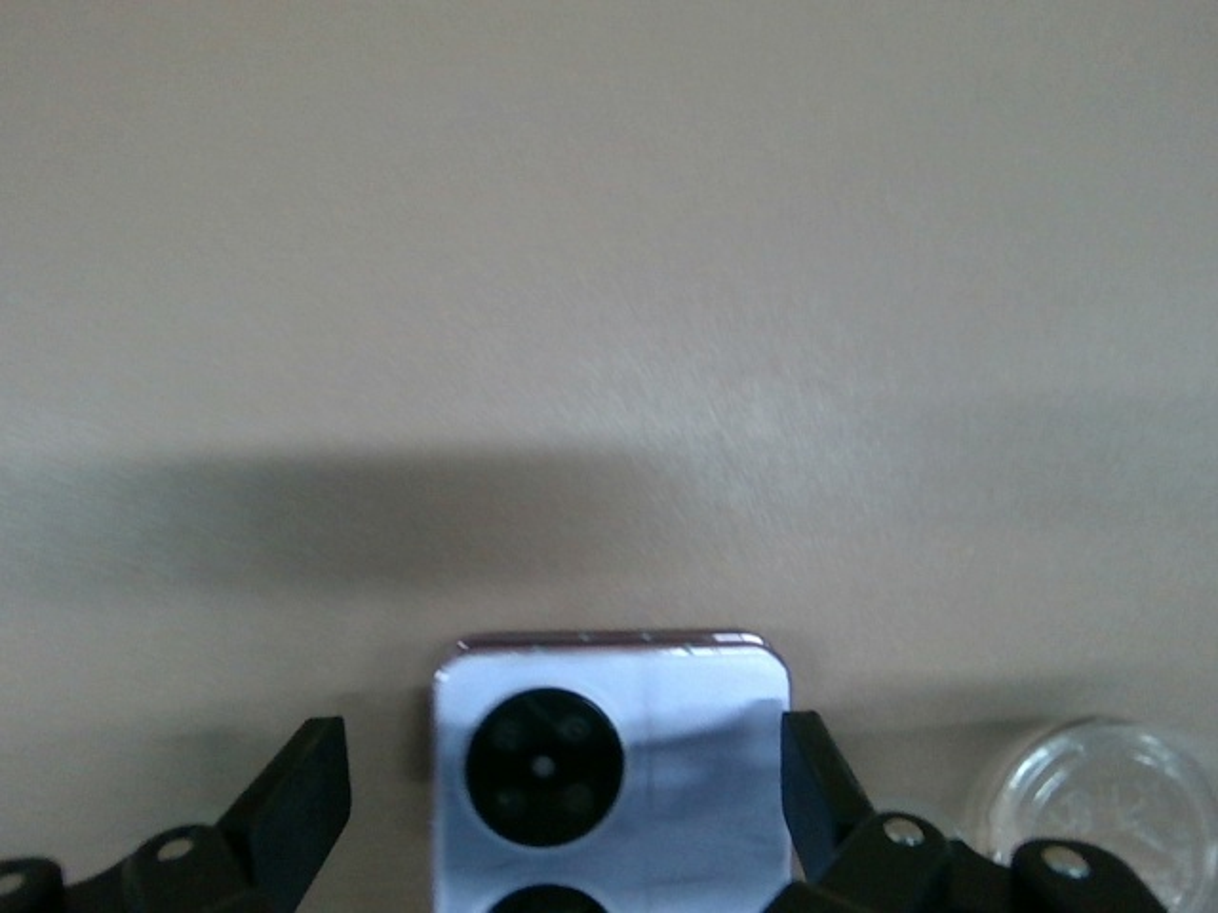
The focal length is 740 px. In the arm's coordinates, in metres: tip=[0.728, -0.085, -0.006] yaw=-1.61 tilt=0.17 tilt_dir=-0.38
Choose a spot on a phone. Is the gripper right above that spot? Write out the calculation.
Phone: at (568, 763)
Where the gripper would land: (565, 727)
Gap right in the picture ~ 0.000 m
Gap up in the picture ~ -0.006 m
Picture right, in the arm's axes = (cos(yaw), sin(yaw)) = (cos(-1.61), sin(-1.61)) = (-0.039, -0.999)
Picture up, in the arm's axes = (-sin(yaw), cos(yaw)) = (0.999, -0.039)
Move = gap right * picture right + gap up * picture up = 0.000 * (-0.039, -0.999) + (-0.006) * (0.999, -0.039) = (-0.006, 0.000) m
New position = tip + move = (0.728, -0.085) + (-0.006, 0.000) = (0.722, -0.085) m
Distance to move = sqrt((-0.006)**2 + 0.000**2) = 0.006 m
Lined up (within 0.02 m)? 0.006 < 0.02, so yes
